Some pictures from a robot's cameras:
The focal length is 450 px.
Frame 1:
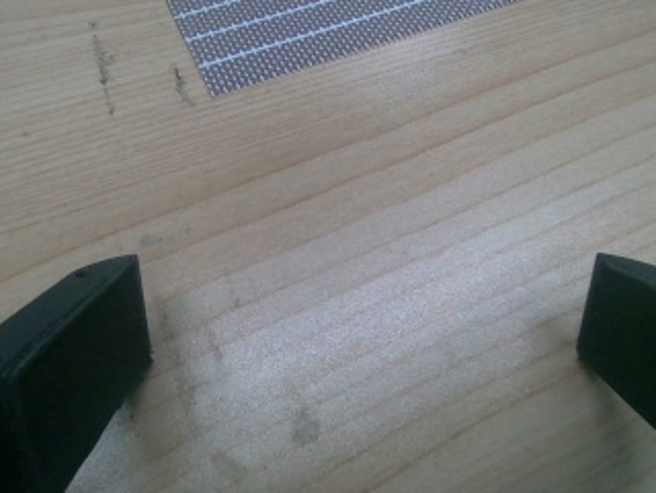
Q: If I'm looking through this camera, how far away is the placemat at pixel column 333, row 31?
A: 141 mm
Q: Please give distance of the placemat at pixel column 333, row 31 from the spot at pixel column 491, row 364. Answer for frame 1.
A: 109 mm
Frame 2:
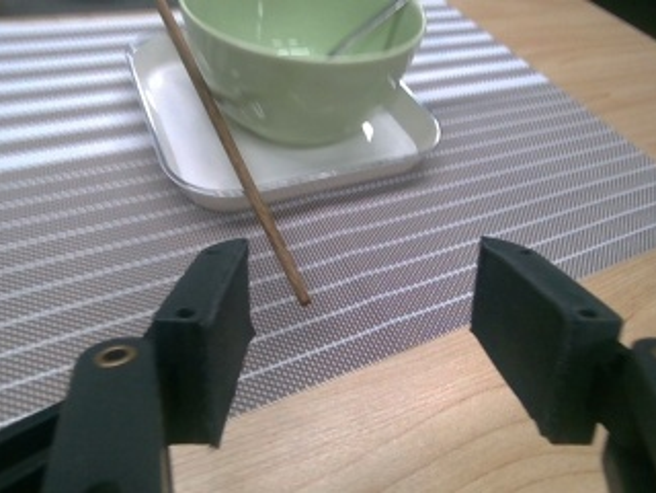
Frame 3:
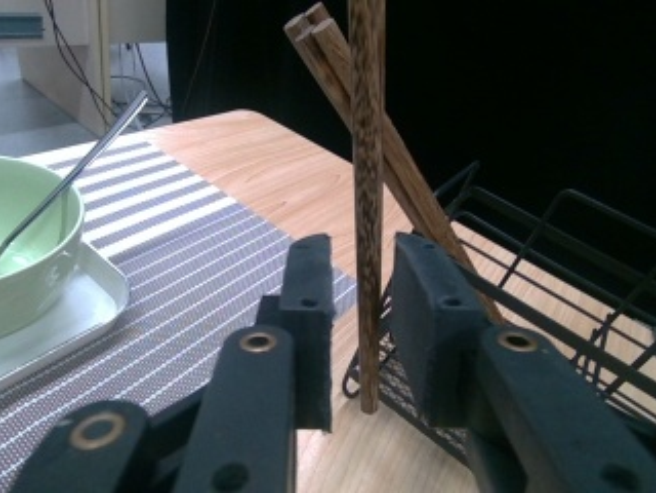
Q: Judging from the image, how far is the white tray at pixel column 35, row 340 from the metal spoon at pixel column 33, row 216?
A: 72 mm
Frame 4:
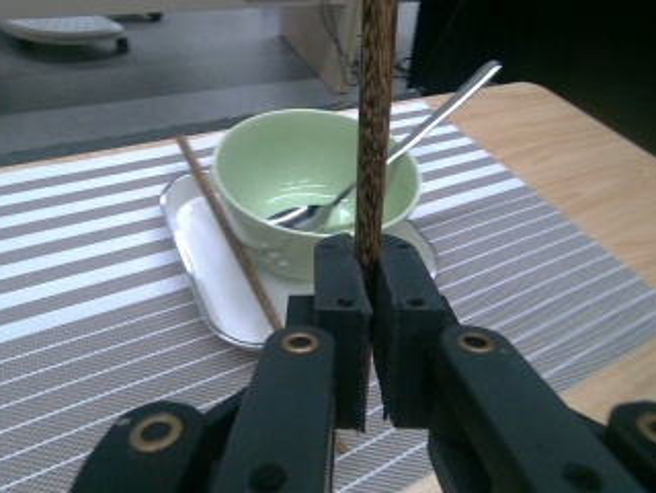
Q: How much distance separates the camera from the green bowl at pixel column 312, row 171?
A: 310 mm
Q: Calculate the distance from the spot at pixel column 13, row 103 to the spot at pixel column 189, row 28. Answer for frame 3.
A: 793 mm
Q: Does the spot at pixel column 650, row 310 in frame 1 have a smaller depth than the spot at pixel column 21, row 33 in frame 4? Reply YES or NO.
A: YES
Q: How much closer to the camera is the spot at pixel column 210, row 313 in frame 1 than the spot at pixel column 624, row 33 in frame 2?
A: 329 mm
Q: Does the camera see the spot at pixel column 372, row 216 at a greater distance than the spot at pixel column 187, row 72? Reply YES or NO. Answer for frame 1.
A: NO
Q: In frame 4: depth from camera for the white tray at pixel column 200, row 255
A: 282 mm
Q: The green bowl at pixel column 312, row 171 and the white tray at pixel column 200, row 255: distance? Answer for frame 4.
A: 96 mm
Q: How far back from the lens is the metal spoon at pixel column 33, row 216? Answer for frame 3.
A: 255 mm
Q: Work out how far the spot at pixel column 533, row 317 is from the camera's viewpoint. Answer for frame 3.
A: 175 mm
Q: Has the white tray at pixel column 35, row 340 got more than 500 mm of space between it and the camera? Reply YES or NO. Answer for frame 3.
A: NO
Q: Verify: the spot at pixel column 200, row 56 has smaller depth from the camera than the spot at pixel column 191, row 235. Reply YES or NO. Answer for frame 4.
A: NO
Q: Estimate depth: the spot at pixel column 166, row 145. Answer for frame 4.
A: 363 mm
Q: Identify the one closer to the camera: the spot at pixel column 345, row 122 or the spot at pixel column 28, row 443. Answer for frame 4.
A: the spot at pixel column 28, row 443
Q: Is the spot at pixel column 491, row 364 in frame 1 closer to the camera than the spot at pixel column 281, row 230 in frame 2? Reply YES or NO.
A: YES
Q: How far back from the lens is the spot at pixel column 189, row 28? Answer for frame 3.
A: 1299 mm
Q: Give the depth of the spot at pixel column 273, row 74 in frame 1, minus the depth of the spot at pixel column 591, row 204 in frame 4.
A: -252 mm
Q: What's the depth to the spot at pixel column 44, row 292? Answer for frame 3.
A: 229 mm
